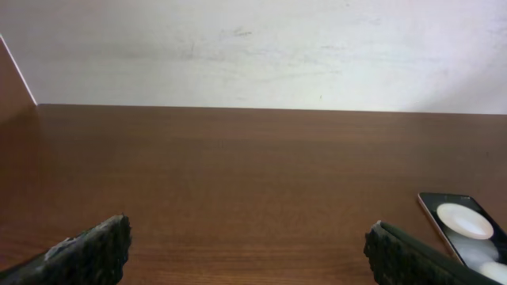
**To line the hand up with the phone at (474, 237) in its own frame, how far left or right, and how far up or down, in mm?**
right: 252 mm, then down: 153 mm

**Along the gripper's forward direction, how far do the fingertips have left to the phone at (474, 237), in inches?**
6 in

